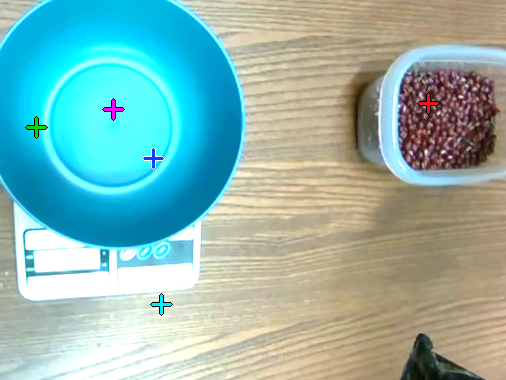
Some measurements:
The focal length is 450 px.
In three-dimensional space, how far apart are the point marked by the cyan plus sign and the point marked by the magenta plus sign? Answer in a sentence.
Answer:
distance from the point marked by the cyan plus sign to the point marked by the magenta plus sign is roughly 18.3 centimetres
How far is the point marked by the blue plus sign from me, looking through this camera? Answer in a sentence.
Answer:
Seen from the camera, the point marked by the blue plus sign lies at a depth of 35.1 centimetres.
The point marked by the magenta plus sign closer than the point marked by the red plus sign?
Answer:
yes
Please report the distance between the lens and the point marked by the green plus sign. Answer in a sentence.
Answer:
The point marked by the green plus sign is at a depth of 30.7 centimetres.
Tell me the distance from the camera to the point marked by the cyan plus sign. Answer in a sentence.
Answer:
Judging by eye, the point marked by the cyan plus sign is 40.2 centimetres from the camera.
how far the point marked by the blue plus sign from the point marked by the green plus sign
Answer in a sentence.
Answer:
The point marked by the blue plus sign and the point marked by the green plus sign are 9.0 centimetres apart.
